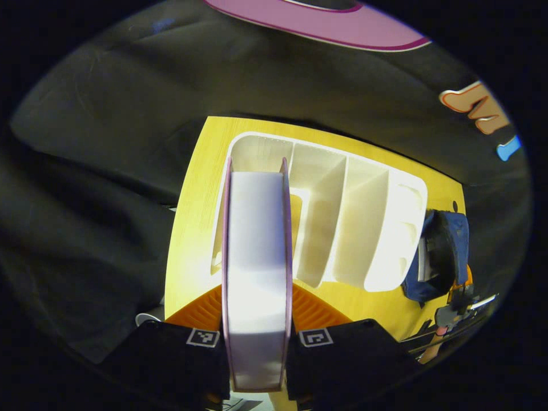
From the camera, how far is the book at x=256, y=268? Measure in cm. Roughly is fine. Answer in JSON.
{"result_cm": 10}
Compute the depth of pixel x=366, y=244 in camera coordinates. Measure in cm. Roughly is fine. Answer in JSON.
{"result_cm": 31}
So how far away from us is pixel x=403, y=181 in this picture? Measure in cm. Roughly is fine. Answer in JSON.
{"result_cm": 28}
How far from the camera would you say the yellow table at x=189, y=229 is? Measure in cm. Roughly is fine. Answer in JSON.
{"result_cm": 37}
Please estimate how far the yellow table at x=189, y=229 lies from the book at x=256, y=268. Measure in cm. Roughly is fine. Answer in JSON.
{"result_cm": 32}
